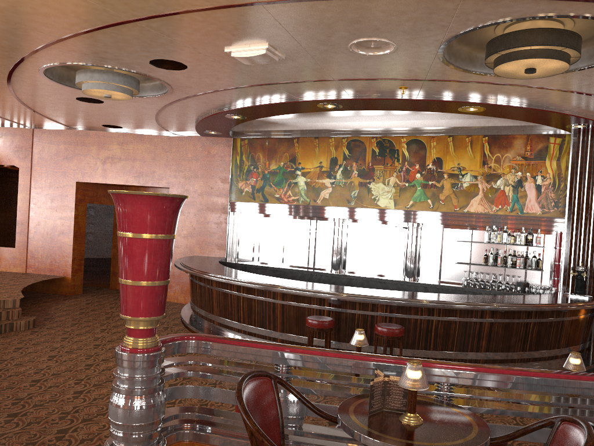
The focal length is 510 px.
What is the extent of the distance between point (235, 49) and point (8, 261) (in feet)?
28.7

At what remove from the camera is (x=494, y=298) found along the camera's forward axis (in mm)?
6828

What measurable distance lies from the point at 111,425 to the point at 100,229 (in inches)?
742

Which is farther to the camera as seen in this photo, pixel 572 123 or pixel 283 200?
pixel 283 200

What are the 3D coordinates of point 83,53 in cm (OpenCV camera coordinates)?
(-234, -193, 562)

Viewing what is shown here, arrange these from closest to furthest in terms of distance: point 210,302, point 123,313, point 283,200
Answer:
point 123,313 → point 210,302 → point 283,200

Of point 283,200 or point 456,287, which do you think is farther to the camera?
point 283,200

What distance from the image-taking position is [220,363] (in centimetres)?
278

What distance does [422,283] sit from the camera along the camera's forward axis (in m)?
8.85

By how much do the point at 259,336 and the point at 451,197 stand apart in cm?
415

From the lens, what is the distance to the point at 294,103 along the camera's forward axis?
7162 mm

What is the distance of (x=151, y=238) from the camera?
96.1 inches

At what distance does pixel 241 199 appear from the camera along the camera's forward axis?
10.7 meters

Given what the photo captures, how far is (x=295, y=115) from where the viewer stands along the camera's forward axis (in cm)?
929

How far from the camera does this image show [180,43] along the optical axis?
511cm

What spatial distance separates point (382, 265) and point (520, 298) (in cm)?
300

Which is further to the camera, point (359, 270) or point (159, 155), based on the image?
point (159, 155)

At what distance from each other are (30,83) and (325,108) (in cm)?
416

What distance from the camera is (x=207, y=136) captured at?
35.0 ft

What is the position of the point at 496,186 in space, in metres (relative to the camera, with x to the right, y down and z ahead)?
(3.33, -0.74, 8.60)

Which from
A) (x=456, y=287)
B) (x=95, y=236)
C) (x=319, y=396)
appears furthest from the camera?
(x=95, y=236)

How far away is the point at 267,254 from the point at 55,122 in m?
5.11

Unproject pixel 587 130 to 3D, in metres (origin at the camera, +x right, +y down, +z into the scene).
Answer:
(4.40, -1.50, 7.79)
